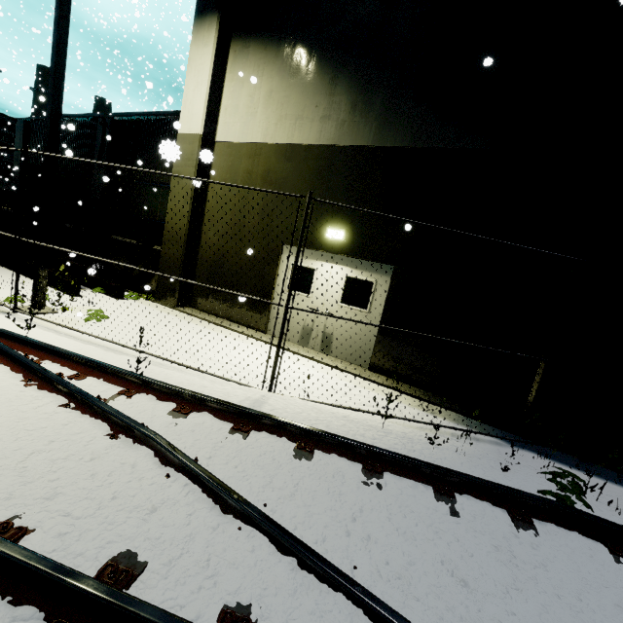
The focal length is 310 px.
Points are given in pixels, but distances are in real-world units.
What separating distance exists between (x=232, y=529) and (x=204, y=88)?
33.6 feet

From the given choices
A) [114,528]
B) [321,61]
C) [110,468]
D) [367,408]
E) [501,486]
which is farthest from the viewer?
[321,61]

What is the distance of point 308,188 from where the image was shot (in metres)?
7.80

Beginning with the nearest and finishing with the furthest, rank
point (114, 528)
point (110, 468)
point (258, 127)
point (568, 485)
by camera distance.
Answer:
point (114, 528) < point (110, 468) < point (568, 485) < point (258, 127)

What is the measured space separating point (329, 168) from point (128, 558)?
7657 millimetres

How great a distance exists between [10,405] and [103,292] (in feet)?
23.8

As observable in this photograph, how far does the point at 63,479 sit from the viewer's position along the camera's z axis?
2.36 meters

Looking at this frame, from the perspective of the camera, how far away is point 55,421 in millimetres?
3004

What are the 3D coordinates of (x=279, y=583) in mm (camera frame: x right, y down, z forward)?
(-193, 1662, 1903)

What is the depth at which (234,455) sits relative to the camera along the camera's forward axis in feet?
9.91

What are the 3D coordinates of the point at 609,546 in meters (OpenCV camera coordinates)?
(2.67, 2.10, 2.79)

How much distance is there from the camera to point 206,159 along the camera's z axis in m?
2.42

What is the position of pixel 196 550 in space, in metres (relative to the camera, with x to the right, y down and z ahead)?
(-0.75, 1.55, 2.02)

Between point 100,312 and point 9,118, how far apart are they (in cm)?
6972

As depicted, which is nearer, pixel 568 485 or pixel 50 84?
pixel 568 485

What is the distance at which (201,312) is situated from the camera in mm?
9445

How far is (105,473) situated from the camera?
8.23 ft

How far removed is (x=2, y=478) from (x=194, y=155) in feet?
28.6

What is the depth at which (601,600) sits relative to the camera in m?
2.29

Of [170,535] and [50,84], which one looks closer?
[170,535]

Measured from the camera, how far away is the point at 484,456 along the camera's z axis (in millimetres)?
4145

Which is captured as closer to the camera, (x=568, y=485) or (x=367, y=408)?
(x=568, y=485)

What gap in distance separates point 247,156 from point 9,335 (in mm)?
6751
